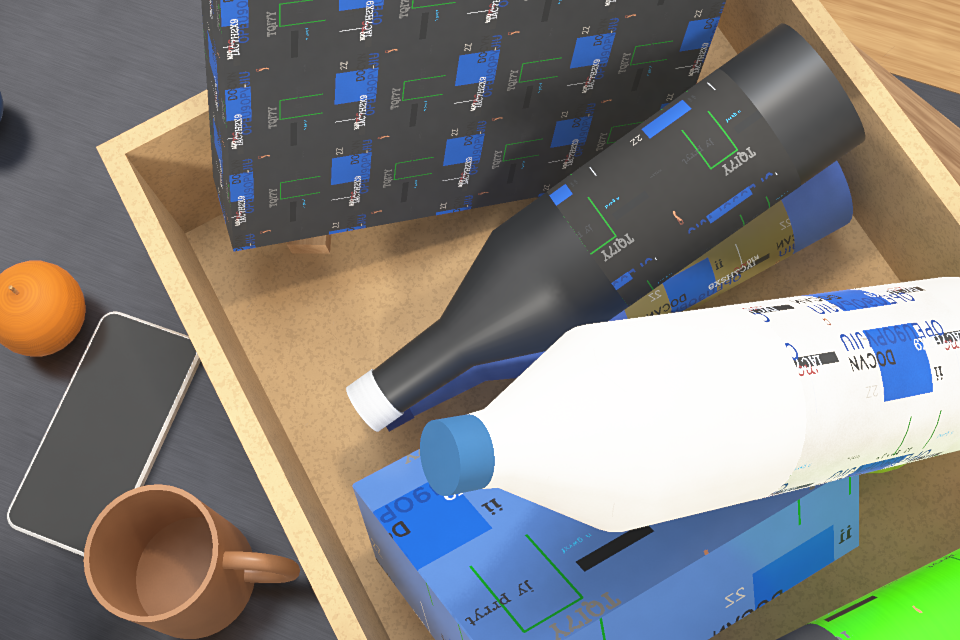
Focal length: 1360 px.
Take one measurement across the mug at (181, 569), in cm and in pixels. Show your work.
True size ≈ 7.1 cm
Edge pixels: (145, 626), (218, 514)
Apparent size = sqrt((218 - 145)^2 + (626 - 514)^2) = 134 px
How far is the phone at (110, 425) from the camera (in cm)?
83.2
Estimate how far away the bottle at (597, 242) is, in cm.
70.3
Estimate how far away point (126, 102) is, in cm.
93.5
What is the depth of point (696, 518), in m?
0.665
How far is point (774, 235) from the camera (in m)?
0.789
